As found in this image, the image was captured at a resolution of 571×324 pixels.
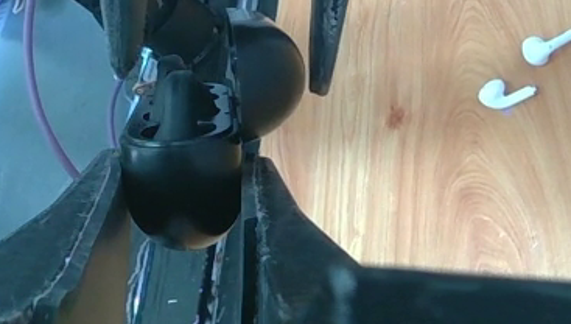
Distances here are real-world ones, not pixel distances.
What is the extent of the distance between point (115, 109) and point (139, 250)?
6.70 inches

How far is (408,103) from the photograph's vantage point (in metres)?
0.47

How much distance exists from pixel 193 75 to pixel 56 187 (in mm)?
586

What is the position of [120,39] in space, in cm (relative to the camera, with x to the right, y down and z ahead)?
(-3.9, -2.9, 15.3)

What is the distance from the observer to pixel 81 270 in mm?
87

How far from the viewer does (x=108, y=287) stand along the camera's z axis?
11.1 cm

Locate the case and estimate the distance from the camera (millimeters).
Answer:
(179, 165), 120 millimeters

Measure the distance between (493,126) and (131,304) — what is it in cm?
30.9

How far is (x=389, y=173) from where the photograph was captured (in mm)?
455

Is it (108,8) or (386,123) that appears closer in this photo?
(108,8)

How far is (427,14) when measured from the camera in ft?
1.60

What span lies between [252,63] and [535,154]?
30.4 cm

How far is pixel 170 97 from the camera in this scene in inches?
5.03

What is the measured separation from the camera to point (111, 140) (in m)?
0.65

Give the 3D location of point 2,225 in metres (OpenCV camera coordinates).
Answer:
(-0.308, 0.069, 0.704)

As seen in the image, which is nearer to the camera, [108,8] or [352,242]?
[108,8]

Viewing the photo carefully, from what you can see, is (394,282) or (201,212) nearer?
(394,282)

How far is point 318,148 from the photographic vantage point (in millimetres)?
498
